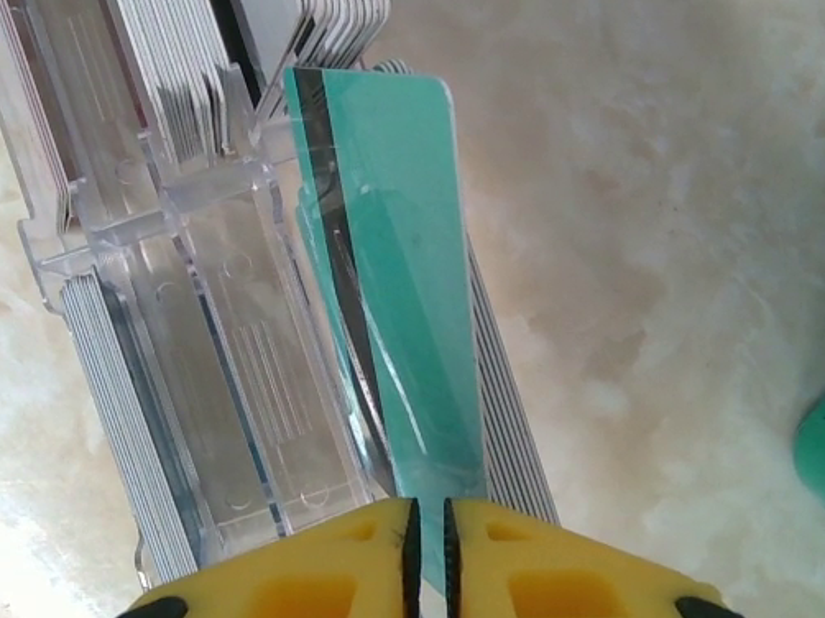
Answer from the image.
Input: what move, relative to the hand itself, reaches the teal card at pixel (400, 298)
Round it. Reply in plain English.
Output: 0.01 m left, 0.03 m up and 0.02 m forward from the fingertips.
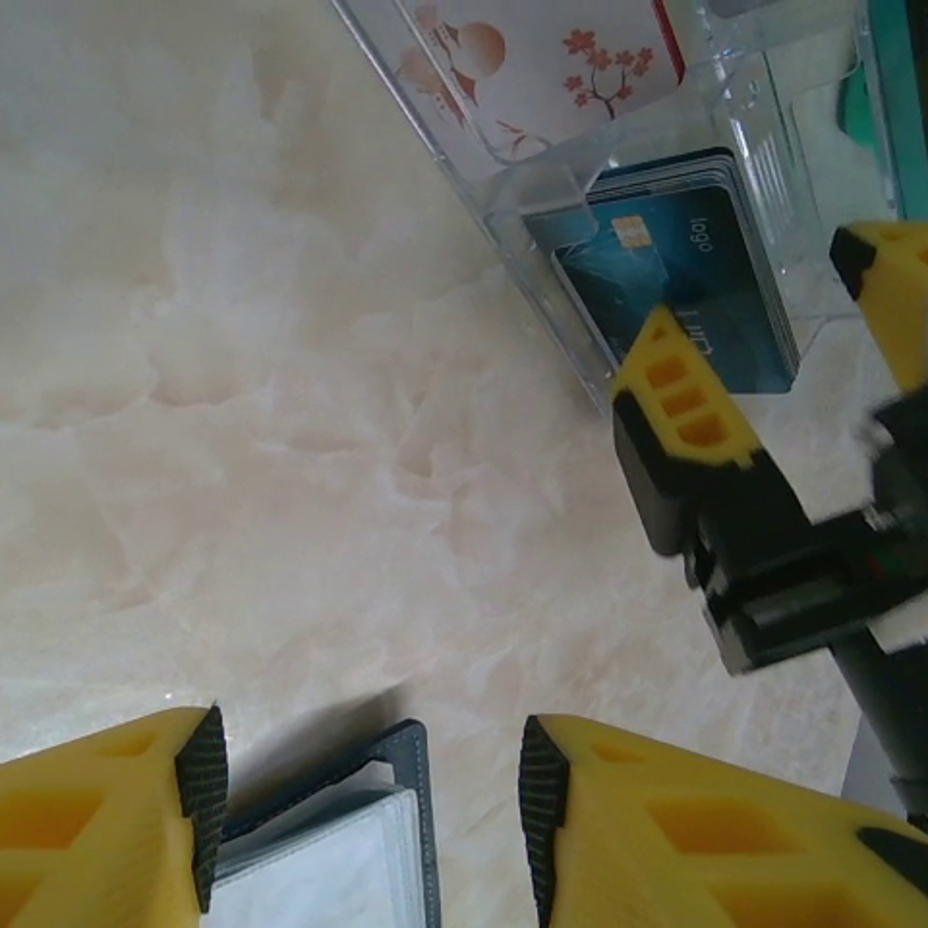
Input: what move, relative to the hand itself, reaches the blue card at pixel (671, 271)
Round it. Reply in plain English.
Output: 0.08 m right, 0.03 m up and 0.14 m forward from the fingertips.
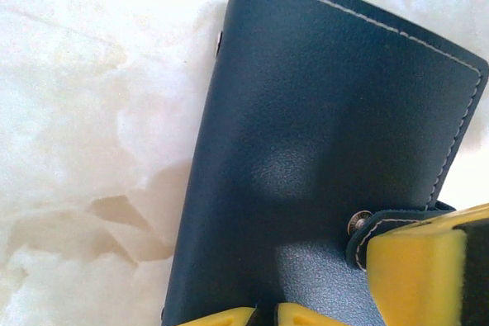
Input: what move, relative to the hand itself, reaches the navy card holder at pixel (315, 165)
Round it. Reply in plain English.
Output: 0.01 m right, 0.04 m up and 0.01 m forward from the fingertips.
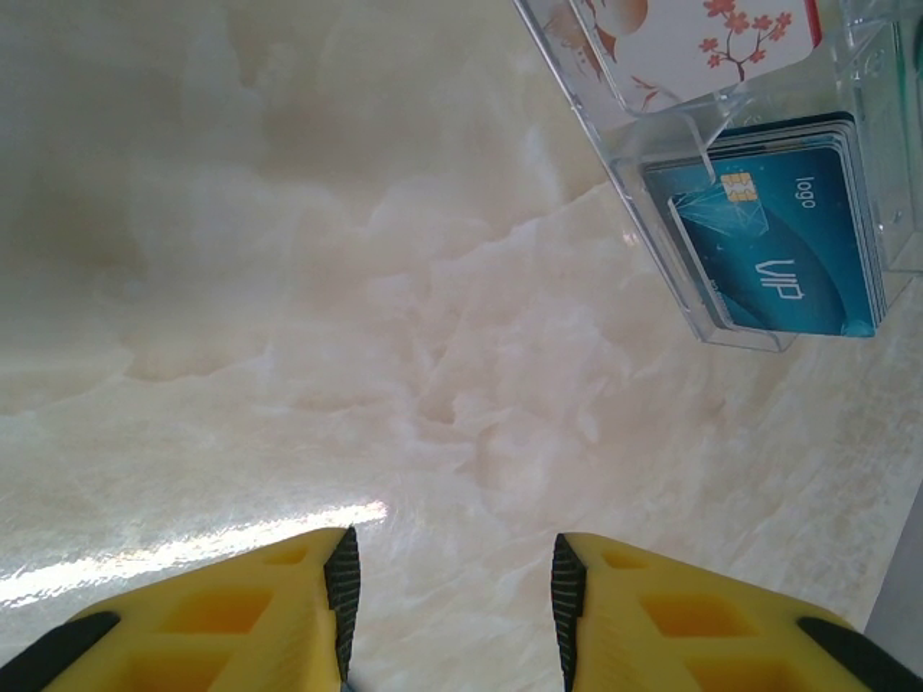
Input: what move, relative to the hand itself, reaches the white card at pixel (692, 35)
Round it. Reply in plain English.
Output: 0.06 m right, 0.08 m up and 0.09 m forward from the fingertips.
